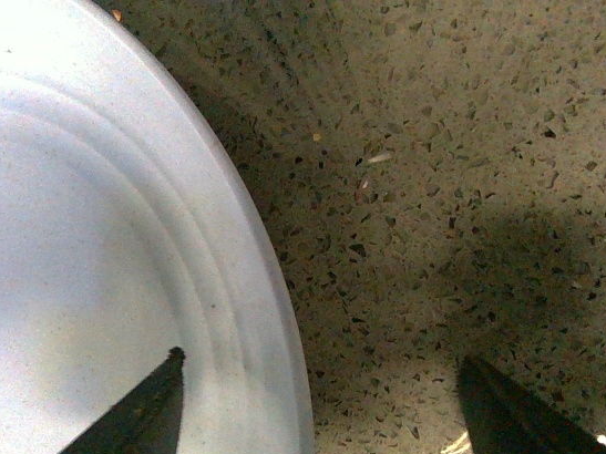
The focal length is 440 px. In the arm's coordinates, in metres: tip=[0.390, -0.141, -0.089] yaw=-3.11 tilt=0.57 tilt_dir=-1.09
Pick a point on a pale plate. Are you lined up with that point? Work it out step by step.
Pale plate: at (60, 278)
Going straight down, the gripper lands at: (316, 369)
Offset right in the picture: about -0.068 m
Offset up in the picture: about 0.019 m
Picture right, in the arm's axes = (cos(yaw), sin(yaw)) = (cos(-3.11), sin(-3.11)) = (-1.000, -0.032)
Picture up, in the arm's axes = (-sin(yaw), cos(yaw)) = (0.032, -1.000)
Move = offset right * picture right + offset up * picture up = -0.068 * (-1.000, -0.032) + 0.019 * (0.032, -1.000) = (0.069, -0.017) m
Goal = tip + move = (0.390, -0.141) + (0.069, -0.017) = (0.459, -0.158) m
Length of the move = sqrt(0.069^2 + (-0.017)^2) = 0.071 m
Lined up (within 0.02 m)? 0.071 >= 0.02, so no
